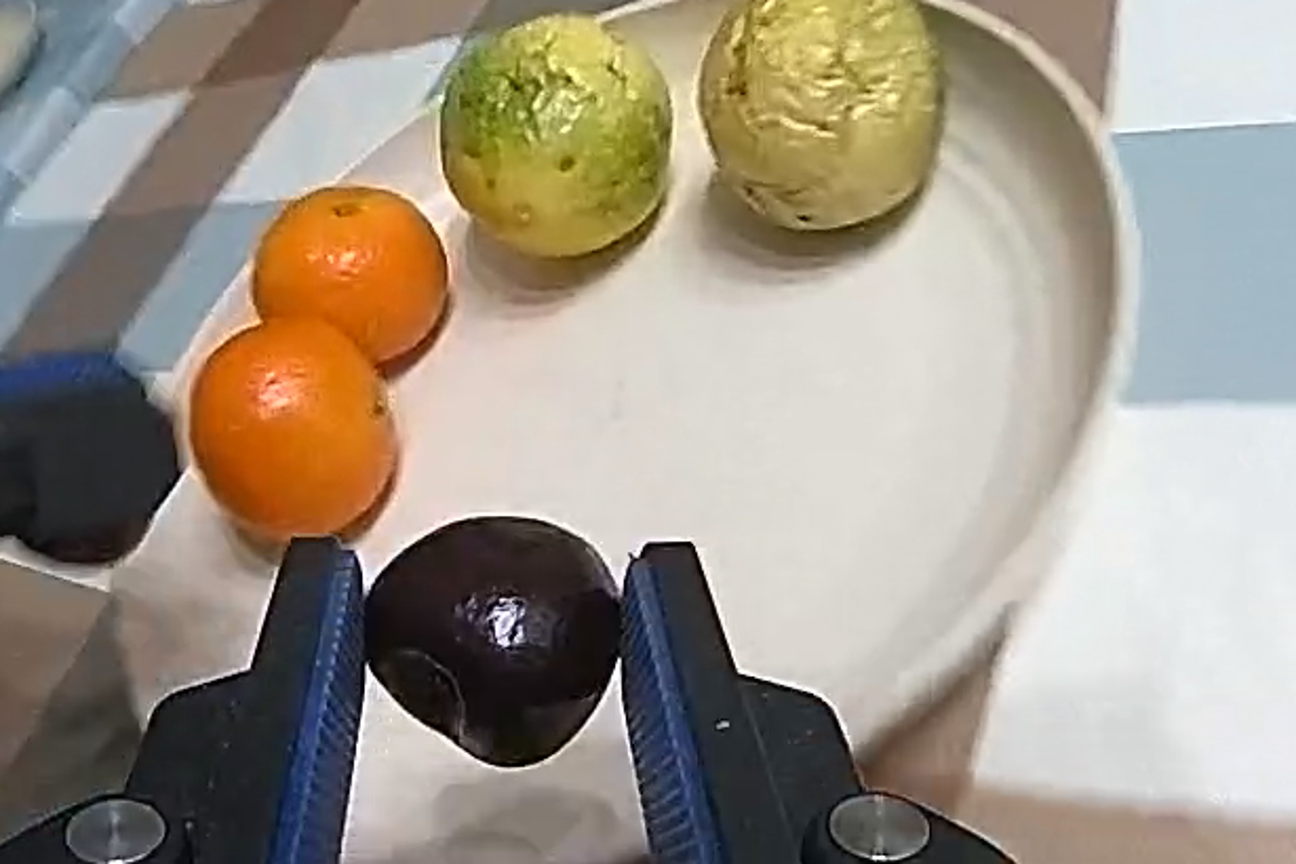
Question: Edge to edge, how wide is the green fruit at (559,112)? Give it in inches. Just the number.
Answer: 1.8

Question: What is the distance between the camera and the green fruit at (559,112)? Give it in inches. Just the number.
Answer: 10.0

